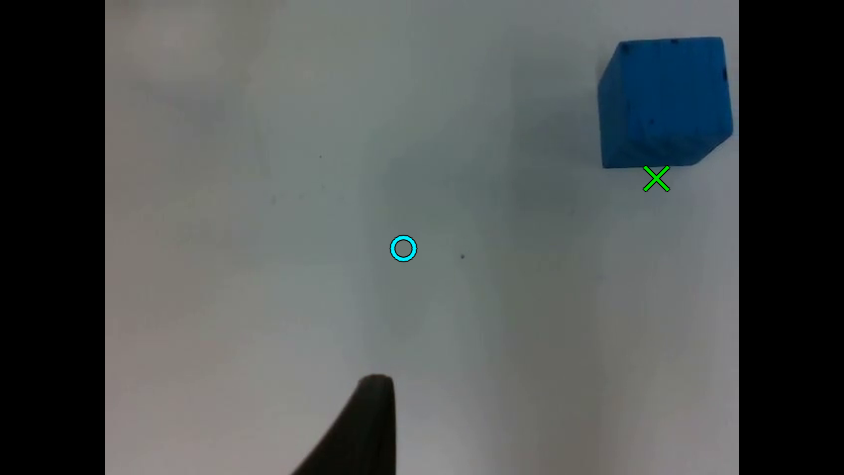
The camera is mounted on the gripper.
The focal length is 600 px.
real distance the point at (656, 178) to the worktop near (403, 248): 5.6 inches
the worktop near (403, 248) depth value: 13.2 inches
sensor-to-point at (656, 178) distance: 13.0 inches
